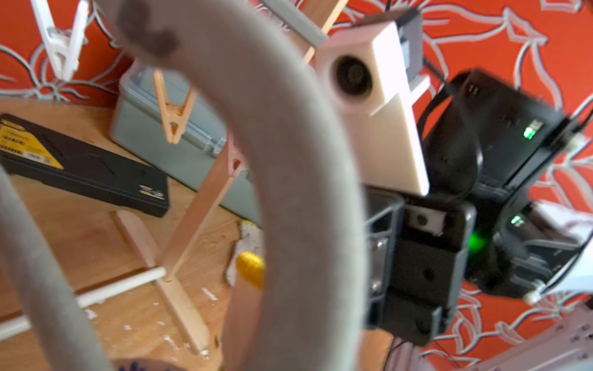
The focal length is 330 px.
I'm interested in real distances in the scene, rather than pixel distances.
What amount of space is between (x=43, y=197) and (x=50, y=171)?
0.111ft

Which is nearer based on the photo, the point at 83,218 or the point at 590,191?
the point at 83,218

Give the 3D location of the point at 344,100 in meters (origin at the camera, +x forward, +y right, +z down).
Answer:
(0.162, 0.021, -0.036)

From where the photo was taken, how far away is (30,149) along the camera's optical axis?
1.309 feet

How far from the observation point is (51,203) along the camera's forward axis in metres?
0.39

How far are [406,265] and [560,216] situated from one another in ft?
0.63

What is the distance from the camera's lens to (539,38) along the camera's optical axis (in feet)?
2.19

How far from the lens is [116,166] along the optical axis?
0.49 m

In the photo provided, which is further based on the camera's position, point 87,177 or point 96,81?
point 96,81

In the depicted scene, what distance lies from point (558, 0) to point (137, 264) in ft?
2.63

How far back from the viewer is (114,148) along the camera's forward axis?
54.9 cm

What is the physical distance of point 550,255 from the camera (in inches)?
10.25

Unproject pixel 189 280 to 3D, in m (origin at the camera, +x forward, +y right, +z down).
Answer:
(0.470, -0.164, 0.135)

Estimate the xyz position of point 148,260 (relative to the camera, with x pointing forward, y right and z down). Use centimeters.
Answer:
(43.0, -20.9, 9.8)

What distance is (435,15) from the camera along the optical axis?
2.383 ft

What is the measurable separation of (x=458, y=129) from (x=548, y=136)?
43 mm

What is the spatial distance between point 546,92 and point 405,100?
2.158 feet

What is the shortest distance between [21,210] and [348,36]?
0.443 feet

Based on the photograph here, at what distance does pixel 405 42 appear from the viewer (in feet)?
0.49

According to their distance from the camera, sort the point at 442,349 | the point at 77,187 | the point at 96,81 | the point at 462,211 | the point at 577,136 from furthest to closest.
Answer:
the point at 442,349 → the point at 96,81 → the point at 77,187 → the point at 577,136 → the point at 462,211

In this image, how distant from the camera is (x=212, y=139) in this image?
0.56 metres

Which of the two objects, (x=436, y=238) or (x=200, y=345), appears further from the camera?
(x=200, y=345)

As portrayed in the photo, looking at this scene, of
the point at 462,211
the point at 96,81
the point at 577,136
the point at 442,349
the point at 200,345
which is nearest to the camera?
the point at 462,211
